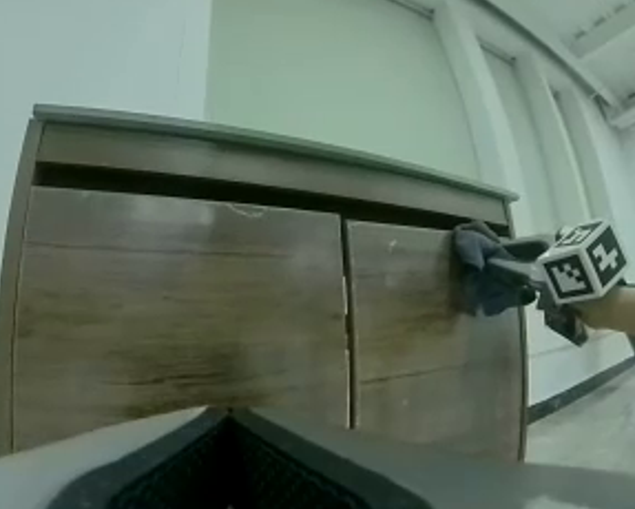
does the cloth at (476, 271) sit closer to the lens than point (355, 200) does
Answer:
No.
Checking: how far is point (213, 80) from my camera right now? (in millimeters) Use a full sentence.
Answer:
Point (213, 80) is at a depth of 1138 mm.
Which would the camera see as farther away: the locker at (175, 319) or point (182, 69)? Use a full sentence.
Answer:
Depth comparison of the locker at (175, 319) and point (182, 69): the farther is point (182, 69).
